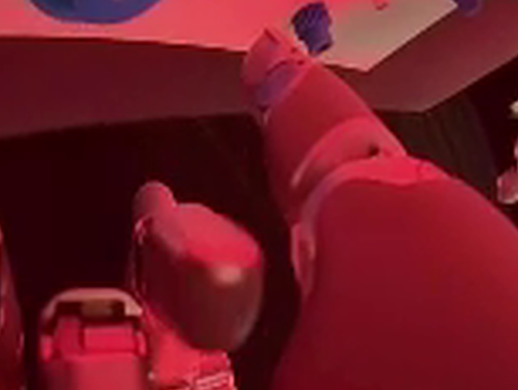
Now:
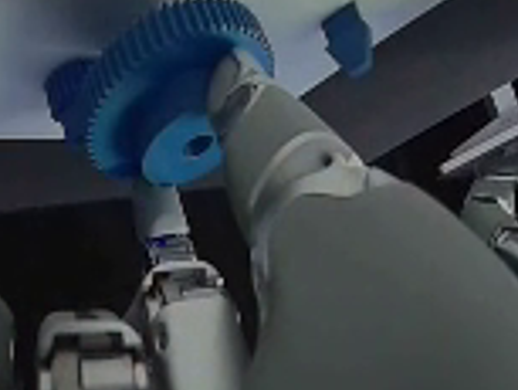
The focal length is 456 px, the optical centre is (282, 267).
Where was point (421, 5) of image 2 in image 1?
out of view
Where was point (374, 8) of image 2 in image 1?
out of view
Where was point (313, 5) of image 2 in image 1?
out of view
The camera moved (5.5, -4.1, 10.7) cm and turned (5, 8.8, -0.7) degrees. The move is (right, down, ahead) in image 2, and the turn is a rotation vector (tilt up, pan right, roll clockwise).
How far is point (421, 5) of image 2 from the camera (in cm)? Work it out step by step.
Match in image 1: out of view, so can't triangulate
Estimated depth ≈ 22.3 cm
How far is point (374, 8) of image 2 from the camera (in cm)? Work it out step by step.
Match in image 1: out of view, so can't triangulate
Estimated depth ≈ 20.6 cm
